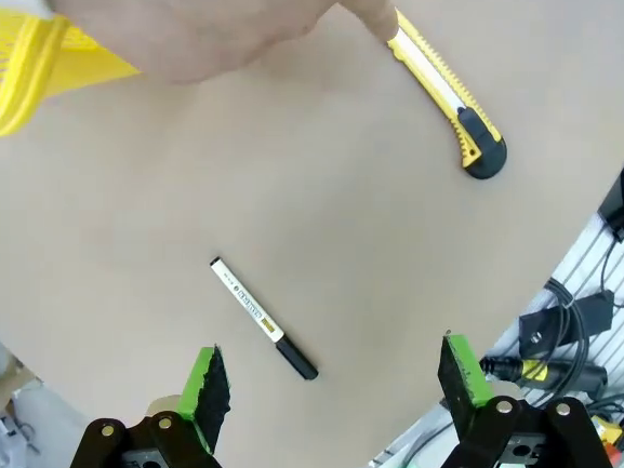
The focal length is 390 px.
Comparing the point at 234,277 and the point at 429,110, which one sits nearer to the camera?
the point at 429,110

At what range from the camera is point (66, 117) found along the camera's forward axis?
12.03 inches

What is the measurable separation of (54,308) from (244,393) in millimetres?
238

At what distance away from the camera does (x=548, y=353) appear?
444mm

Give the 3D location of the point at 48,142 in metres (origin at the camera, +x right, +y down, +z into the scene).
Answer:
(-0.259, -0.089, 0.315)

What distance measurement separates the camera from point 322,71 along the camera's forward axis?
0.888 ft

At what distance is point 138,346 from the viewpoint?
0.37 m

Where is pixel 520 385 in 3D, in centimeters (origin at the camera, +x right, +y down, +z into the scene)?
(28.3, 20.8, 45.3)

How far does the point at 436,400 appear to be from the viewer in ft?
1.11

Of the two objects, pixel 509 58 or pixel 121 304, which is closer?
pixel 509 58

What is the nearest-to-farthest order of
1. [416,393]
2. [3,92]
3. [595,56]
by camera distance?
[3,92] < [595,56] < [416,393]

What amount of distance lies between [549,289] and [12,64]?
51.7cm

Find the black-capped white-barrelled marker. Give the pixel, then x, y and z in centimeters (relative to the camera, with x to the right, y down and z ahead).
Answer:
[264, 318], at (-4.1, 7.2, 32.9)

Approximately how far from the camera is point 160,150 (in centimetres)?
30.3

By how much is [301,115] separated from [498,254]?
191 millimetres

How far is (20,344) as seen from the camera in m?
0.41

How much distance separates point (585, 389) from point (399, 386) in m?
0.34

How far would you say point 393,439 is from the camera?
360 millimetres
